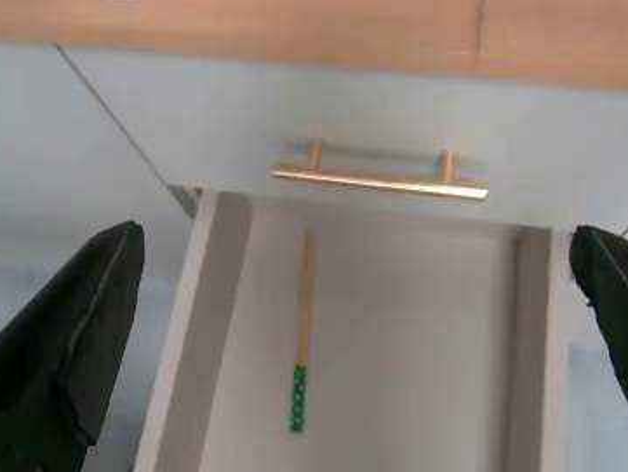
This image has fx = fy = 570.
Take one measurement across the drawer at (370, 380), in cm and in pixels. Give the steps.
Real size: about 35.2 cm
Edges: (159, 371), (566, 389)
Size in the image = sqrt((566 - 159)^2 + (389 - 371)^2) = 407 px
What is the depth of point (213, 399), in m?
0.631
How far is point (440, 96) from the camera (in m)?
0.306
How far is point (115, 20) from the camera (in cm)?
30.8
